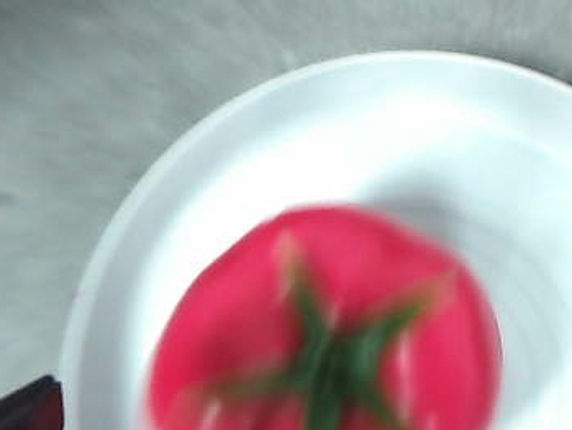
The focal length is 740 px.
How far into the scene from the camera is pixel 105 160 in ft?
0.778

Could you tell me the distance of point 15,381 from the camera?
0.768ft

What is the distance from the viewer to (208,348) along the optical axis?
0.159 m

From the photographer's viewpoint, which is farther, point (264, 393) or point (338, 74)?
point (338, 74)

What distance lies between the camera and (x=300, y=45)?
228 mm

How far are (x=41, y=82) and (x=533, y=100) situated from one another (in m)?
0.154

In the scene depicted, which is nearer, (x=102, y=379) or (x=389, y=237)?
(x=389, y=237)

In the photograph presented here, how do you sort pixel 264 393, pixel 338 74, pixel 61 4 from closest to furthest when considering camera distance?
pixel 264 393
pixel 338 74
pixel 61 4

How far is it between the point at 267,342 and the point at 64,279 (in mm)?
103

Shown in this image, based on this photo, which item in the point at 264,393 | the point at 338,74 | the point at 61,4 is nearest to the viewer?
the point at 264,393

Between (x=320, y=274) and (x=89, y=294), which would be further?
(x=89, y=294)

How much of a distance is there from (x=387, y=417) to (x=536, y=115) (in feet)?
0.315

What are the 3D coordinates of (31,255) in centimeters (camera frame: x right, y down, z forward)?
(-8.0, 1.3, 23.9)

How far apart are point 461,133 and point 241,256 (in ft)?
0.260

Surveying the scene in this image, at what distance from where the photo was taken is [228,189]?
21.7 cm

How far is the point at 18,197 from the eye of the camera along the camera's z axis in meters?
0.242

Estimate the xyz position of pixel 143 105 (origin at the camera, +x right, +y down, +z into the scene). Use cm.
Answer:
(-4.5, -3.4, 23.7)

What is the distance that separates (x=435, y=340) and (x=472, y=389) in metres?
0.014

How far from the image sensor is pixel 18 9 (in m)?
0.252

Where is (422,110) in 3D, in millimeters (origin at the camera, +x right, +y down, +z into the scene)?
(38, -29, 207)

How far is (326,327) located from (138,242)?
0.082 m

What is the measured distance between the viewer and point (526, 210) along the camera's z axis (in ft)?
0.658

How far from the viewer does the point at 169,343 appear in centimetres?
16.7
